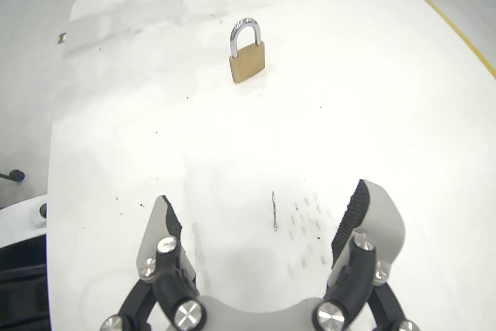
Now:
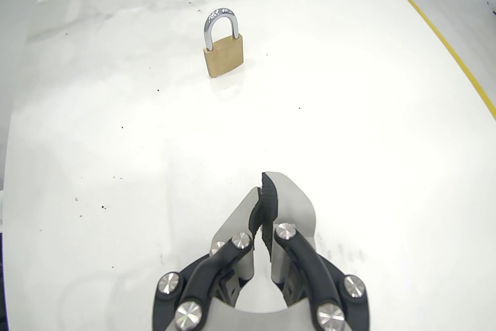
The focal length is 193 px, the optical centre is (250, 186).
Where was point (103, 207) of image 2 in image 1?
[141, 205]
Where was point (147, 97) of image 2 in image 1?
[177, 104]
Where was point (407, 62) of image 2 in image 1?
[427, 58]
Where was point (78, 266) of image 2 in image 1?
[118, 259]
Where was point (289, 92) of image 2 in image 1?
[311, 93]
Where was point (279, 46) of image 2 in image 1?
[299, 50]
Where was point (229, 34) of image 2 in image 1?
[252, 41]
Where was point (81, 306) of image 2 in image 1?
[121, 297]
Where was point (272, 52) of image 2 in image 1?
[292, 56]
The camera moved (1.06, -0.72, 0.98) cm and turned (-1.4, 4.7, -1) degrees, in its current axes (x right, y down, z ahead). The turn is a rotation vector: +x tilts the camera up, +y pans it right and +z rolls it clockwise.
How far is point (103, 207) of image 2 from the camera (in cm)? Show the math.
Same point in image 1: (141, 205)
Lens distortion: too large to triangulate
Depth ≈ 17.6 cm
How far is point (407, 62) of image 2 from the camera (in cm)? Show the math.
Same point in image 1: (427, 58)
Lens distortion: too large to triangulate
Depth ≈ 23.6 cm
